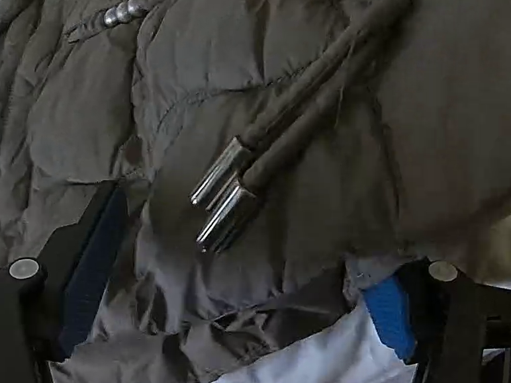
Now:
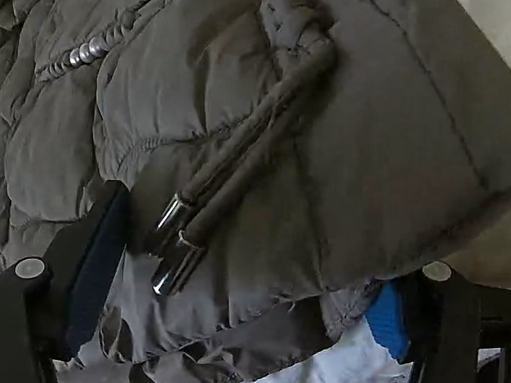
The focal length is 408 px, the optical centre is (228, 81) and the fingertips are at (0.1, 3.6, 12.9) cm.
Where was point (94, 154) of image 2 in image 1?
[132, 113]
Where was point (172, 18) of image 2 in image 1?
out of view
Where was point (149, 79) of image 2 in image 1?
[199, 33]
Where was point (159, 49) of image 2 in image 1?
[211, 3]
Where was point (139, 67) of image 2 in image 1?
[188, 23]
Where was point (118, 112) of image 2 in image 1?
[163, 68]
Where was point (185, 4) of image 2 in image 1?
out of view
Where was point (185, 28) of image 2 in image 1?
out of view
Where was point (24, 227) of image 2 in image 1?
[49, 190]
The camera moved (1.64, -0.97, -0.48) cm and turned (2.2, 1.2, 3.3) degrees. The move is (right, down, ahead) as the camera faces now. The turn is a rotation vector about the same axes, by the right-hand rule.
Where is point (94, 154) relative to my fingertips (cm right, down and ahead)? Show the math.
Match in image 1: (132, 113)
Lens distortion: too large to triangulate
Estimated depth ≈ 16.7 cm
Right of the camera ≈ -5.7 cm
Down from the camera ≈ 3.1 cm
Offset = (right, down, depth) − fingertips = (-5.7, 3.1, 16.7) − (0.1, 3.6, 12.9) = (-5.8, -0.5, 3.8) cm
Would the fingertips close on that exact spot? no
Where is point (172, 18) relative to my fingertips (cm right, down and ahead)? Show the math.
Match in image 1: out of view, so can't triangulate
Estimated depth ≈ 14.4 cm
Right of the camera = (x − centre x) × depth ÷ focal length = (172 − 228) × 14.4 ÷ 408 = -2.0 cm
Down from the camera = (y − centre y) × depth ÷ focal length = (18 − 81) × 14.4 ÷ 408 = -2.2 cm
Offset = (right, down, depth) − fingertips = (-2.0, -2.2, 14.4) − (0.1, 3.6, 12.9) = (-2.1, -5.8, 1.5) cm
Would the fingertips close on that exact spot? no
